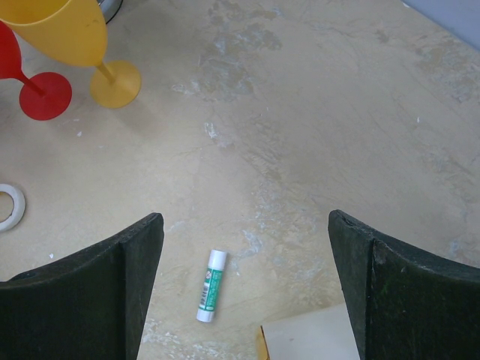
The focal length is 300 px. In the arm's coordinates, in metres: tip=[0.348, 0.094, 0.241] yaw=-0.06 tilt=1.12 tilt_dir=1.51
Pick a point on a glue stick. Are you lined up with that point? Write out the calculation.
Glue stick: pixel (211, 290)
Going straight down, the gripper lands at: (246, 237)
Offset right in the picture ≈ -0.041 m
Offset up in the picture ≈ -0.062 m
Picture right, in the arm's axes = (cos(yaw), sin(yaw)) = (cos(-0.06), sin(-0.06)) = (0.998, -0.060)
Picture up, in the arm's axes = (-sin(yaw), cos(yaw)) = (0.060, 0.998)
Move = offset right · picture right + offset up · picture up = -0.041 · (0.998, -0.060) + (-0.062) · (0.060, 0.998) = (-0.045, -0.059) m
Target = tip + move = (0.348, 0.094) + (-0.045, -0.059) = (0.303, 0.035) m
Length of the move = √((-0.045)² + (-0.059)²) = 0.074 m
Lined up (within 0.02 m)? 0.074 ≥ 0.02, so no
